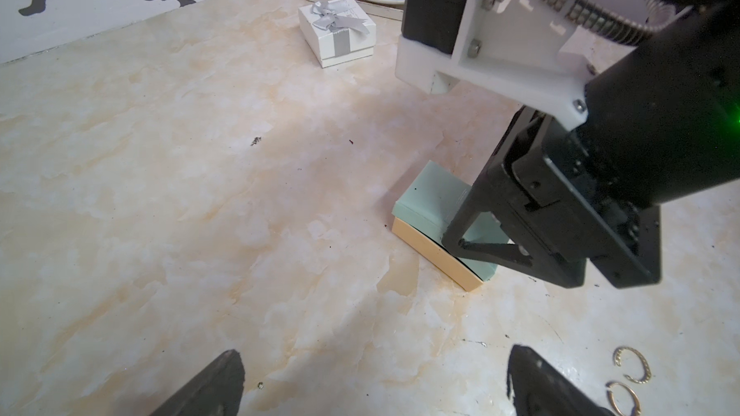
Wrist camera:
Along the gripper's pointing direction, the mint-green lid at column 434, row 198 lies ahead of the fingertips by 12.1 cm.
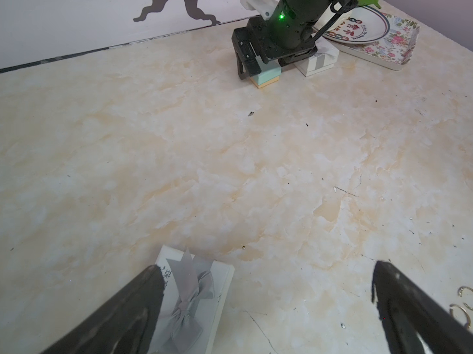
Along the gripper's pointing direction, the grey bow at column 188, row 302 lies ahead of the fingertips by 5.3 cm.
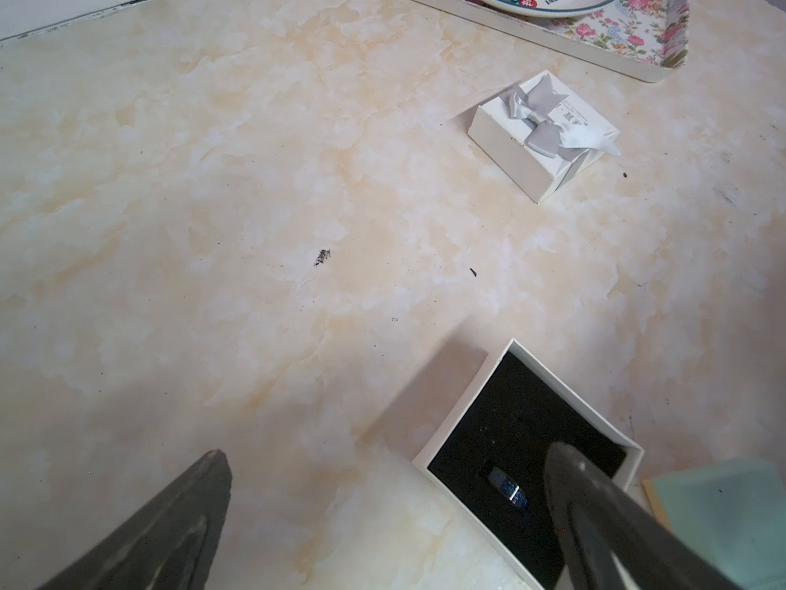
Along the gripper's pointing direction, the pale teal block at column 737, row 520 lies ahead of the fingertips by 2.2 cm.
